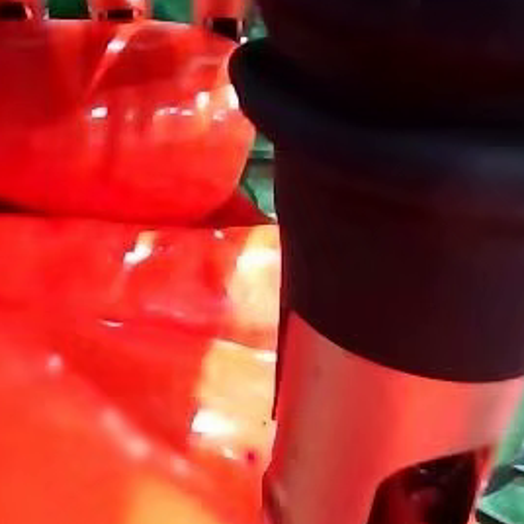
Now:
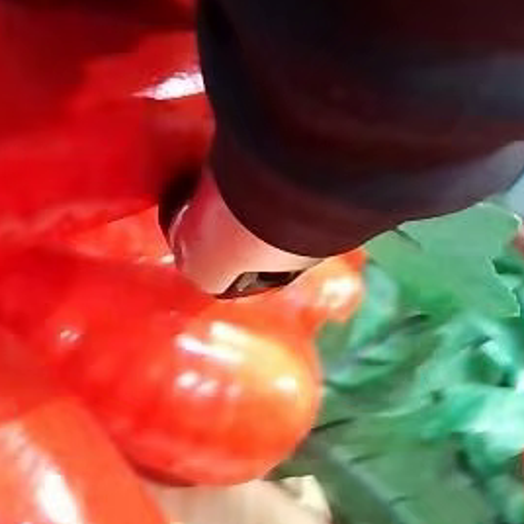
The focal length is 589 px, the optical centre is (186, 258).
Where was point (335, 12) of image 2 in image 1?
on the gripper
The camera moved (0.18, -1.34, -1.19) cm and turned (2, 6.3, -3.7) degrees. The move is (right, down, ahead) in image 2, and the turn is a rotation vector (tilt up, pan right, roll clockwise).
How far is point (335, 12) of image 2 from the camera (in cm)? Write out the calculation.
In image 1: it moves with the camera, so can't triangulate
Depth by eye ≈ 5.6 cm
